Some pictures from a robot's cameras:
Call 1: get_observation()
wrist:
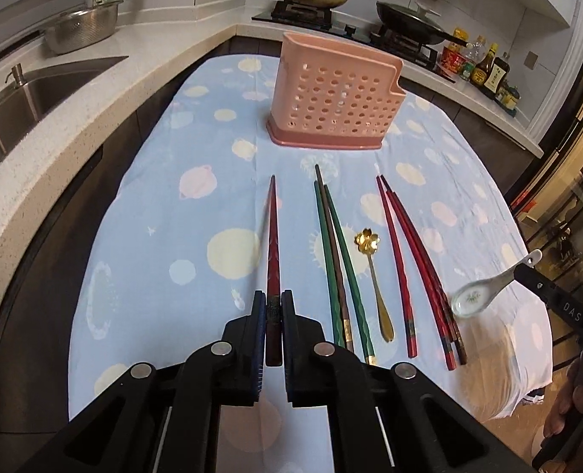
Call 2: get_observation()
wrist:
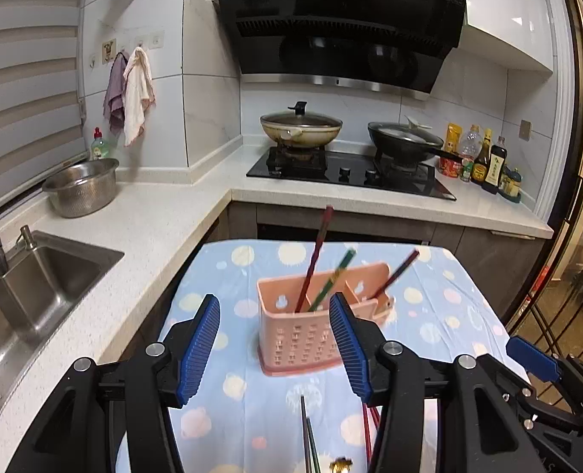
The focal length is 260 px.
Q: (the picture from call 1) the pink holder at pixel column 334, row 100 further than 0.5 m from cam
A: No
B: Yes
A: A
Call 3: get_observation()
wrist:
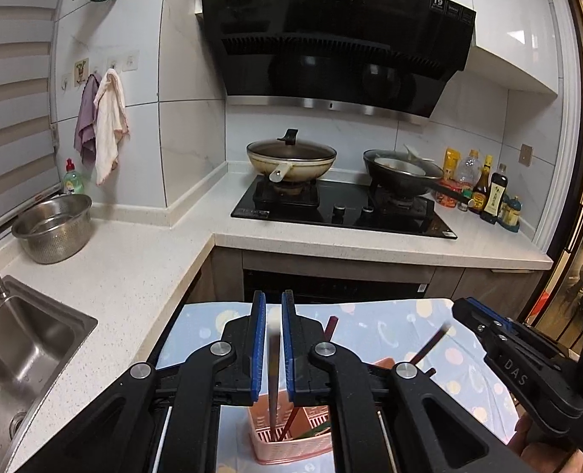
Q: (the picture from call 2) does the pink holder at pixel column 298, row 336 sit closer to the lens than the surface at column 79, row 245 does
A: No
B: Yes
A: B
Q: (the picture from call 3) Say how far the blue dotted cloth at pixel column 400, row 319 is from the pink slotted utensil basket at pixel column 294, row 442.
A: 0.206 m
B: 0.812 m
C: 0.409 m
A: C
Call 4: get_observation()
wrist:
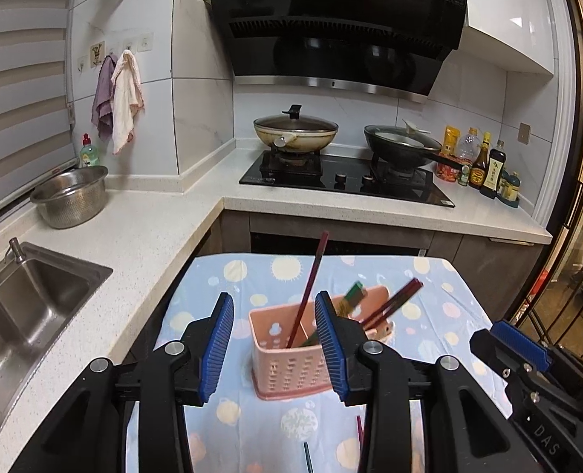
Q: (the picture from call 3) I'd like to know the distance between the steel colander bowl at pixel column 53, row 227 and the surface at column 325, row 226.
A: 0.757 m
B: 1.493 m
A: A
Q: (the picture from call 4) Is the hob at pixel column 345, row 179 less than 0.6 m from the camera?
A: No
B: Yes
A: A
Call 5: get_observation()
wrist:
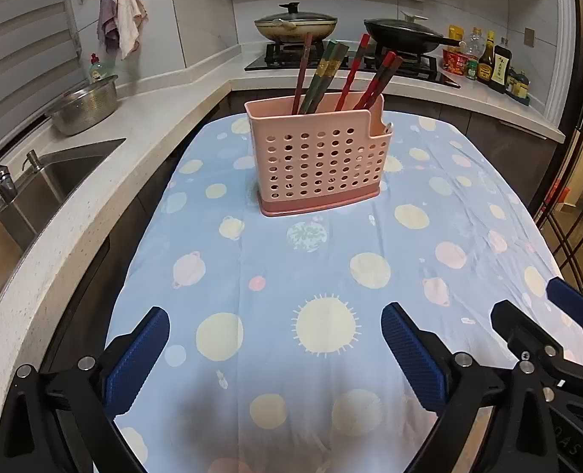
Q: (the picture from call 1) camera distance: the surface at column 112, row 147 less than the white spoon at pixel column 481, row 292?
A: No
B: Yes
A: A
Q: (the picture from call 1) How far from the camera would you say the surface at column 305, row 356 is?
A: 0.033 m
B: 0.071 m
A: B
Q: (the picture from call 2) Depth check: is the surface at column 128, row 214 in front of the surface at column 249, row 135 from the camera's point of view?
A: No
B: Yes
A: B
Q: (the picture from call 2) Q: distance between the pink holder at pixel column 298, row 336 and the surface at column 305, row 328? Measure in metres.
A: 0.017 m
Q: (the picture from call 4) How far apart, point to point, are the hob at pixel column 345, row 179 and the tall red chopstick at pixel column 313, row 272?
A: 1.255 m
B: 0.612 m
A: B
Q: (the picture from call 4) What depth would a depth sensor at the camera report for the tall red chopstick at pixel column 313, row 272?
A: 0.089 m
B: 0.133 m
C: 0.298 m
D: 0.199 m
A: C
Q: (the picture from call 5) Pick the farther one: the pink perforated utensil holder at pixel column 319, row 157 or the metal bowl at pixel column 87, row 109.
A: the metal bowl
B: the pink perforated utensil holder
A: A
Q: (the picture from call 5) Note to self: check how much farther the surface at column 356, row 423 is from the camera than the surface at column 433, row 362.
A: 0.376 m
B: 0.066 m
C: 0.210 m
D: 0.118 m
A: D
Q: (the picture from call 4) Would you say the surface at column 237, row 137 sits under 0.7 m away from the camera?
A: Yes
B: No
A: B
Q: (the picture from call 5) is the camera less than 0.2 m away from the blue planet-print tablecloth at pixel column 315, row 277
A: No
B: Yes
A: A
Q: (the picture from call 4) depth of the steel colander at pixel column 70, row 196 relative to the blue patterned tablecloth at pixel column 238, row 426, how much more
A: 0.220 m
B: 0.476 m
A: A
